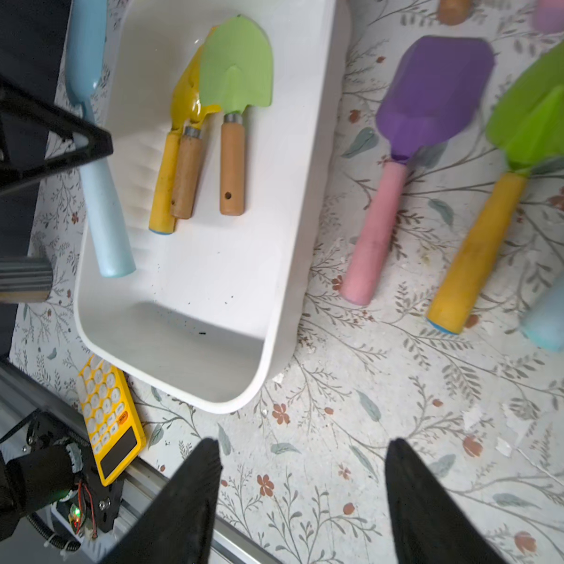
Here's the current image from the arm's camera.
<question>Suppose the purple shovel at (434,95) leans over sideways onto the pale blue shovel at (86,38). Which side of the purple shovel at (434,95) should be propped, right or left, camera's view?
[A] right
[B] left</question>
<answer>[B] left</answer>
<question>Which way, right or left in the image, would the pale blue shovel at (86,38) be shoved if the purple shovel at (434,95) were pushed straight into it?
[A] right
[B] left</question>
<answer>[B] left</answer>
